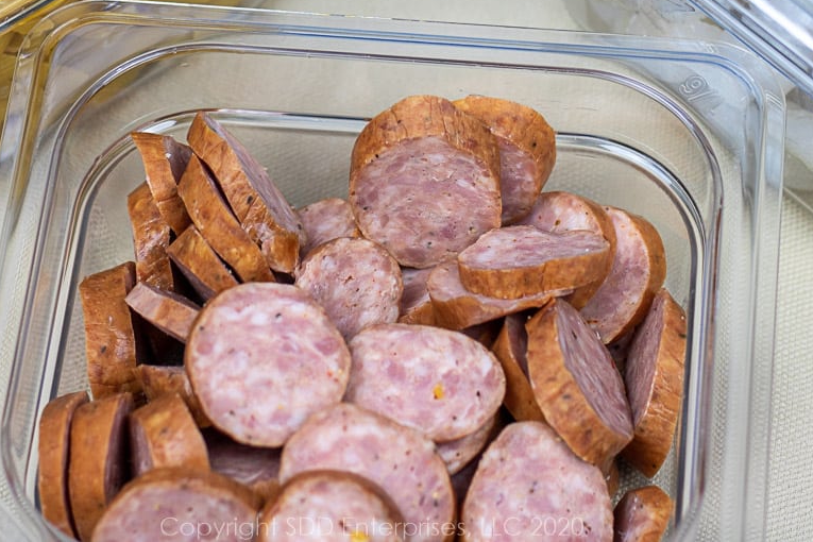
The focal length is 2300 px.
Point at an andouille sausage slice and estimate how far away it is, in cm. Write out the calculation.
Location: (655, 383)
Edge pixels: (645, 474), (665, 288)
Span in the image = sqrt((665 - 645)**2 + (474 - 288)**2) = 187 px
True span ~ 4.5 cm
Distance = focal length * true span / span in the image = 2300 * 4.5 / 187 = 55.3 cm
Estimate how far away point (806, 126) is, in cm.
61.2
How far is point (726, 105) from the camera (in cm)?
58.5
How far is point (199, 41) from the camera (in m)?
0.603
